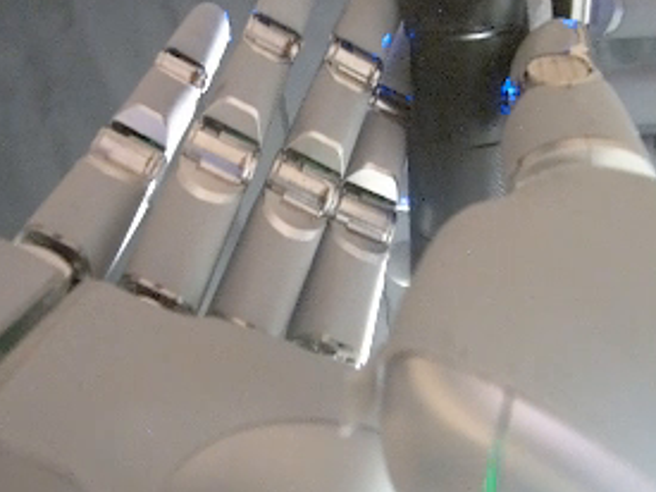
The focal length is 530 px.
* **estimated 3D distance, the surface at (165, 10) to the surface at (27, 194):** 22 cm
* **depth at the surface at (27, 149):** 48 cm
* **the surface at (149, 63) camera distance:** 50 cm
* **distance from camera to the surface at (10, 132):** 46 cm
